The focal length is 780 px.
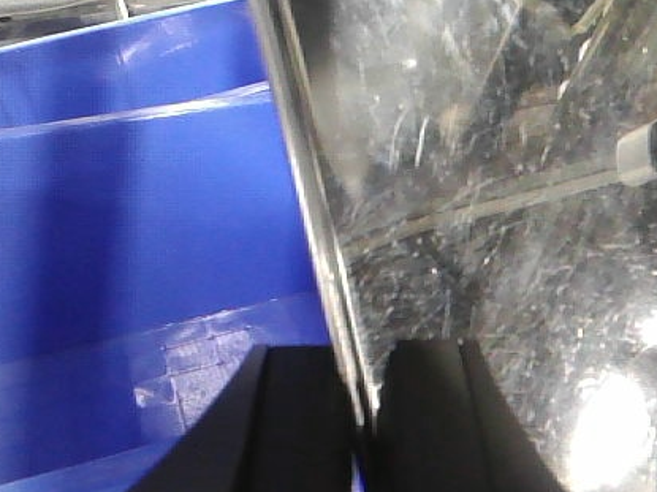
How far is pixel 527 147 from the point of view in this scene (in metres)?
0.18

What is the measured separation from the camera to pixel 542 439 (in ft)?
0.60

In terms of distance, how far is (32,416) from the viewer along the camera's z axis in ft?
1.67

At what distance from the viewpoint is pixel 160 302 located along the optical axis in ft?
1.79

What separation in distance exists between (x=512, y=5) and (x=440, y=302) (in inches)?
2.77

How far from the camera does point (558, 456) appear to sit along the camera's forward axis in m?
0.18

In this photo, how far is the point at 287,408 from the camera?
9.9 centimetres

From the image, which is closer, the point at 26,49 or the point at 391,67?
the point at 391,67

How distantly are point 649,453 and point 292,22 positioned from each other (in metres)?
0.13

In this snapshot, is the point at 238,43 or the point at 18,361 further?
the point at 238,43

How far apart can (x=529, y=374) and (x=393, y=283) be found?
0.04 meters

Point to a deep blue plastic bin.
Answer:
(100, 250)

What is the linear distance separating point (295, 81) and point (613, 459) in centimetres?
11.4

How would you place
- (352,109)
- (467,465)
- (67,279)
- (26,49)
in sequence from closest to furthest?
1. (467,465)
2. (352,109)
3. (67,279)
4. (26,49)

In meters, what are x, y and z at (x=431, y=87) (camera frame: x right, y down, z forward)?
(0.023, -0.035, 0.172)

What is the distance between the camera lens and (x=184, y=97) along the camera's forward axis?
84.8 cm

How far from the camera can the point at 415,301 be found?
173mm

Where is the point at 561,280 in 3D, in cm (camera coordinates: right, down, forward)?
(5.4, 0.8, 18.3)
